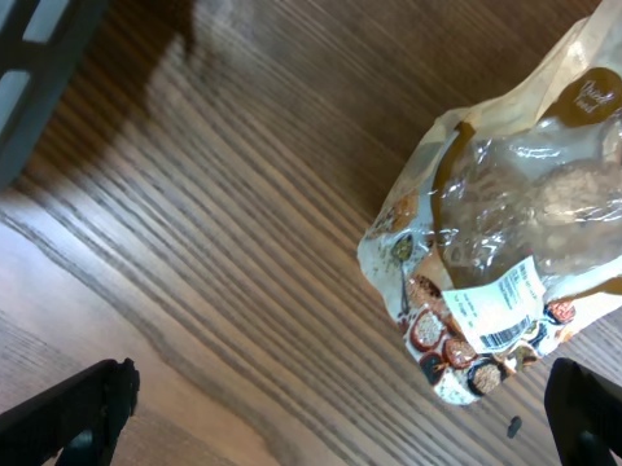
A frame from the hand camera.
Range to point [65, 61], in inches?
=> Roughly 6.1 inches.
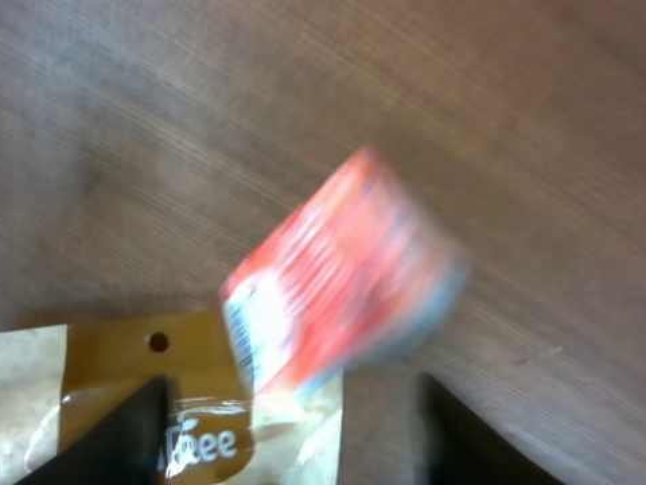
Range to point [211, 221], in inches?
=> Roughly 7.5 inches.
